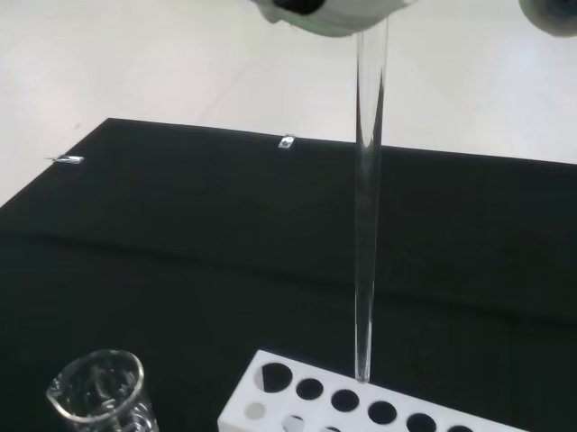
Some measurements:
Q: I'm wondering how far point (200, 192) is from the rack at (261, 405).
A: Best guess: 44.9 centimeters.
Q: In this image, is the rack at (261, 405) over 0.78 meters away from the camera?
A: Nope
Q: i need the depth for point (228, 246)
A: Roughly 71.0 centimeters from the viewpoint.
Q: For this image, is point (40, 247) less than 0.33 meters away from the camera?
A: Nope
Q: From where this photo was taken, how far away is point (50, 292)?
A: Around 65.3 centimeters.
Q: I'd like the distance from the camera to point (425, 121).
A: It's about 97.2 centimeters away.
